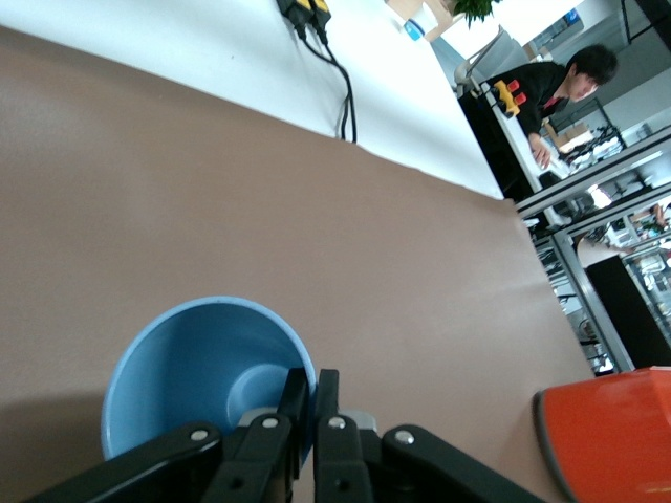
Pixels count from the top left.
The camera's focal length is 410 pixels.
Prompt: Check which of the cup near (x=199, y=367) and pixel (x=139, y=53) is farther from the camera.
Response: pixel (x=139, y=53)

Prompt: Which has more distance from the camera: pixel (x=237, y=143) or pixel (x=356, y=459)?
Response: pixel (x=237, y=143)

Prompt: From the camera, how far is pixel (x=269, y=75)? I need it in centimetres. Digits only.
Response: 50.3

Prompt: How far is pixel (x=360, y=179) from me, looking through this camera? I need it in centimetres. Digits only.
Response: 54.3

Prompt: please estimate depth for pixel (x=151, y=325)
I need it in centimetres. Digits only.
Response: 14.5

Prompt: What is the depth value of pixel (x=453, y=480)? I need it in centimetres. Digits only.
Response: 9.3

